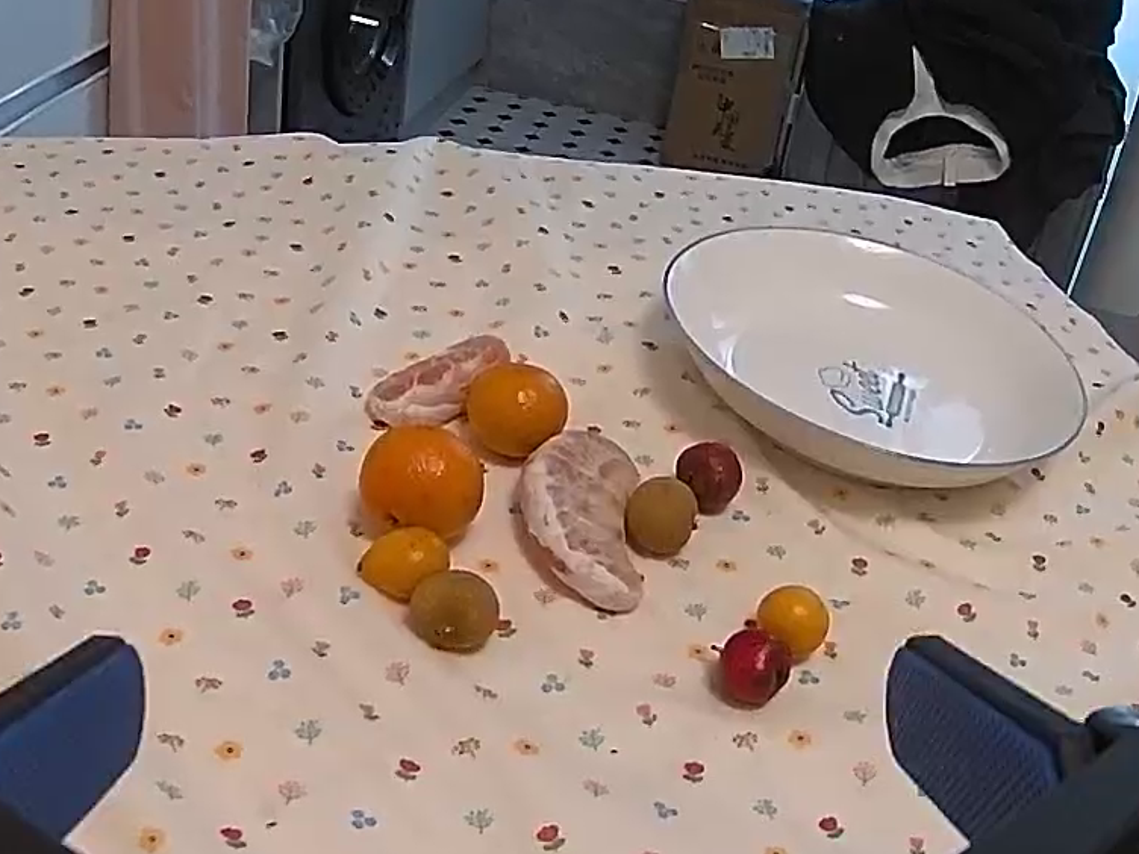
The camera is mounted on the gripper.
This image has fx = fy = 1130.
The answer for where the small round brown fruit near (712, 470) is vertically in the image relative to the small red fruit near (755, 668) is up.
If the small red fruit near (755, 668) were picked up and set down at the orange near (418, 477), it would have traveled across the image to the left.
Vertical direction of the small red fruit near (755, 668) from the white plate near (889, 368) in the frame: down
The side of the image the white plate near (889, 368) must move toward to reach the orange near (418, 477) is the left.
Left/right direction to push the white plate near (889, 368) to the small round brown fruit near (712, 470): left.
